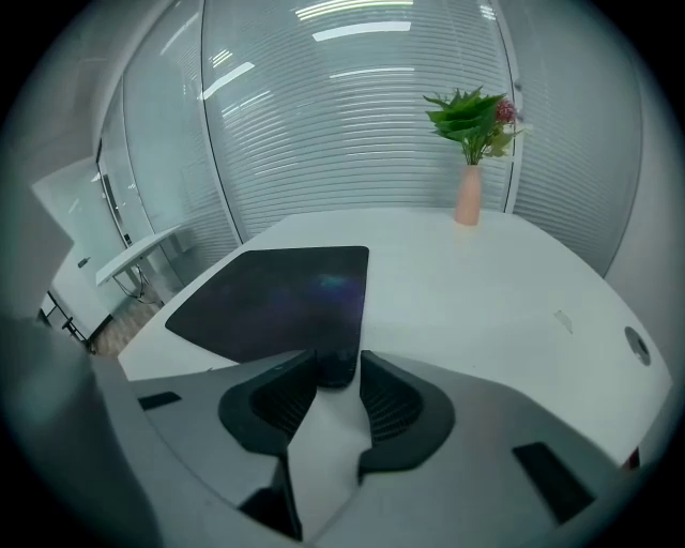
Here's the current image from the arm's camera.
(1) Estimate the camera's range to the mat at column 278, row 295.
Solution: 7.6 in.
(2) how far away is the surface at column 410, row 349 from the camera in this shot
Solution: 4.7 in.
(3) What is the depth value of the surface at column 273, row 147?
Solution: 18.4 in.
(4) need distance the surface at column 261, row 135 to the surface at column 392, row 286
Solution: 26.3 in.
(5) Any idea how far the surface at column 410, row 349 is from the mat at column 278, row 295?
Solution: 6.2 in.
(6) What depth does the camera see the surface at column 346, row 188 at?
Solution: 19.9 in.
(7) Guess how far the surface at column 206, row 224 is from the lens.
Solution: 28.8 in.
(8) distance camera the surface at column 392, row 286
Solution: 7.3 in.
